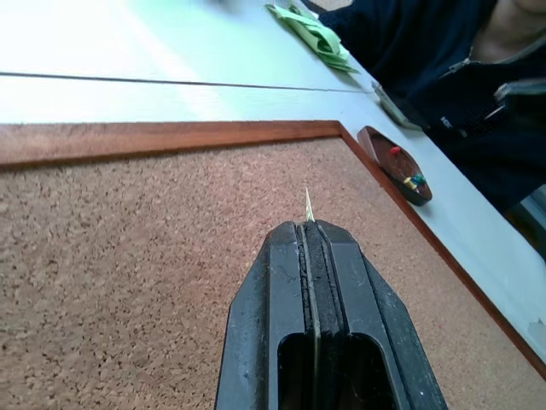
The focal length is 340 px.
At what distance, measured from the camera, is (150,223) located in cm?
13.4

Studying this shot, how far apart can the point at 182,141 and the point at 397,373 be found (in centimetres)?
15.1

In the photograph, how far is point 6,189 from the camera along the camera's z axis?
0.108m

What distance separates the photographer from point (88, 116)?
164 mm

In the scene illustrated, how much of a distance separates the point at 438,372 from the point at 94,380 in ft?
0.579

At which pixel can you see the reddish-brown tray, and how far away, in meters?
(397,163), 0.364 meters

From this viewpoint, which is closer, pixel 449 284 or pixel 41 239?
pixel 41 239

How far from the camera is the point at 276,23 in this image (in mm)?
484

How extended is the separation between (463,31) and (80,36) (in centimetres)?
63.6

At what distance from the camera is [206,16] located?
34.5 cm

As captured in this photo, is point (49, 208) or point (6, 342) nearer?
point (6, 342)

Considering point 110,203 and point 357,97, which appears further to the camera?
point 357,97

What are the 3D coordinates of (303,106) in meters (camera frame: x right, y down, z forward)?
(0.031, -0.104, 0.347)

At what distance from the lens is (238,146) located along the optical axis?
20.7 centimetres

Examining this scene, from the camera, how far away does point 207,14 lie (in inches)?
13.85

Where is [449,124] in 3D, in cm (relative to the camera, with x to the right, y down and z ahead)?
(32.3, -15.3, 61.2)

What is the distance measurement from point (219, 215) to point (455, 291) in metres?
0.207

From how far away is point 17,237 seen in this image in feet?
0.334
